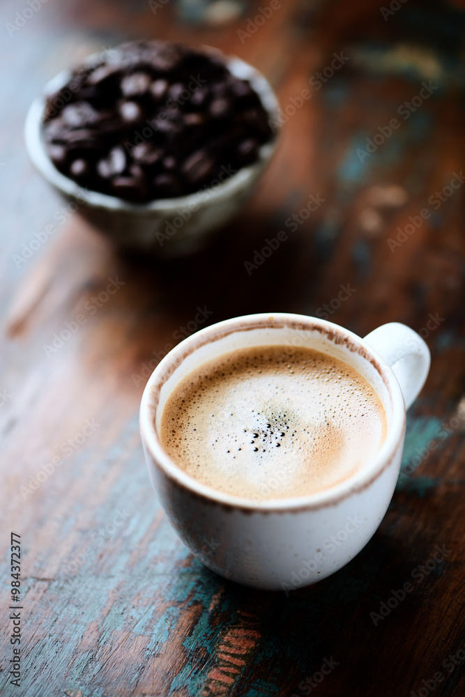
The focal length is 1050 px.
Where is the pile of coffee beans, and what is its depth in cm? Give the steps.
Pixel: (154, 123)
Edges: (43, 129), (267, 116)
Size in the image = √((267 - 43)² + (129 - 116)²) = 224 px
Physical size ≈ 9.3 cm
Depth = focal length · physical size / size in the image = 1050 · 9.3 / 224 = 43.6 cm
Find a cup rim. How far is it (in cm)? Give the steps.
Pixel: (286, 502)
Edges: (141, 406), (405, 421)
Size in the image = √((405 - 141)² + (421 - 406)²) = 264 px
Physical size ≈ 7.7 cm
Depth = focal length · physical size / size in the image = 1050 · 7.7 / 264 = 30.6 cm
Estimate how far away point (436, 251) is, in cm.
44.3
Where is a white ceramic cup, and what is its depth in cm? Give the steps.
Pixel: (293, 520)
Edges: (215, 570), (391, 323)
Size in the image = √((391 - 215)² + (570 - 323)²) = 303 px
Physical size ≈ 8.8 cm
Depth = focal length · physical size / size in the image = 1050 · 8.8 / 303 = 30.5 cm
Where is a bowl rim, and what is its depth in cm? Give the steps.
Pixel: (158, 203)
Edges: (31, 159), (277, 136)
Size in the image = √((277 - 31)² + (159 - 136)²) = 247 px
Physical size ≈ 10.2 cm
Depth = focal length · physical size / size in the image = 1050 · 10.2 / 247 = 43.4 cm
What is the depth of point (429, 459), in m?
0.37
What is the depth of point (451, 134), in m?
0.49
